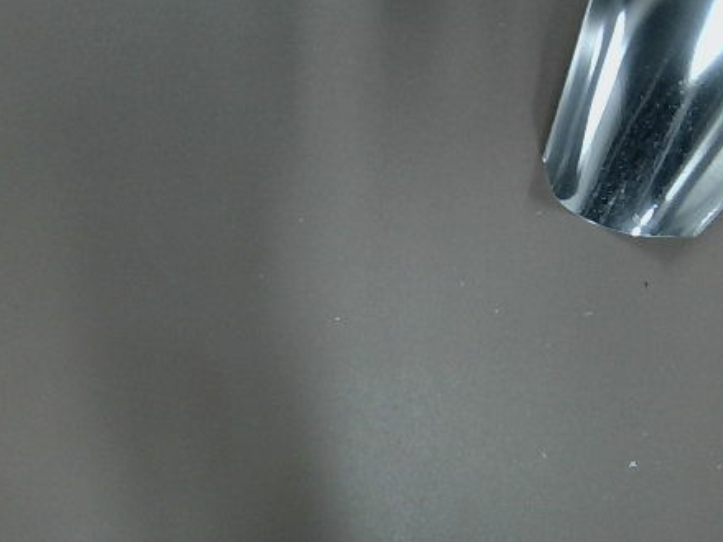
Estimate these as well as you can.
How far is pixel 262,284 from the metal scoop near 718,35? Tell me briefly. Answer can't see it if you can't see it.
About 19.9 centimeters apart.
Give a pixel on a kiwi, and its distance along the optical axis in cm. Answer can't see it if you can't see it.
can't see it
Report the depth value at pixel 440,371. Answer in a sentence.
The depth is 32.1 centimeters.
